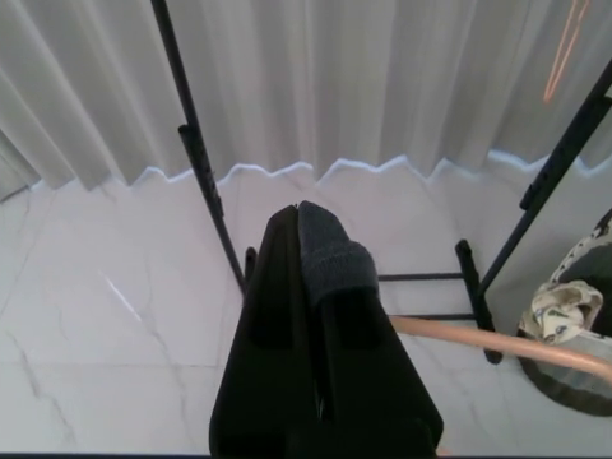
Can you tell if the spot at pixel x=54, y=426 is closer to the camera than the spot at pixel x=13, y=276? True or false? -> True.
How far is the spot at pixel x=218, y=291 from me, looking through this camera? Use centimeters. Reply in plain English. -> The camera is 137 centimeters from the spot at pixel x=218, y=291.
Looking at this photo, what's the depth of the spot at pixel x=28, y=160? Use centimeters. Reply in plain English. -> Roughly 151 centimeters.
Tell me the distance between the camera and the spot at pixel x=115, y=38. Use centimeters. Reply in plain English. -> Its depth is about 118 centimeters.
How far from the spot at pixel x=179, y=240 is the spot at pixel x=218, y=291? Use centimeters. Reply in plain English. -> Somewhere around 27 centimeters.
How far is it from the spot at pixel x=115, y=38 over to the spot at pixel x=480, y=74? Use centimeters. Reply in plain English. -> 111 centimeters
